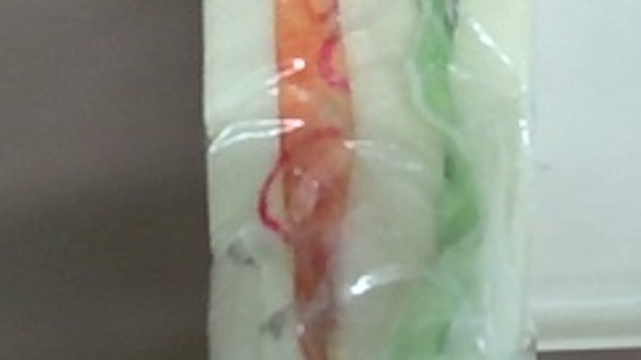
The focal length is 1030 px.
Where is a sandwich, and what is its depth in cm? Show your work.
Pixel: (369, 199)
Edges: (209, 233), (521, 226)
Size in pixels = √((521 − 209)² + (233 − 226)²) = 312 px
True size ≈ 4.0 cm
Depth = focal length × true size ÷ size in pixels = 1030 × 4.0 ÷ 312 = 13.2 cm
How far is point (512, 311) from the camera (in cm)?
13.0
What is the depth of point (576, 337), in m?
0.292
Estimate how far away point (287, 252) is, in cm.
12.5
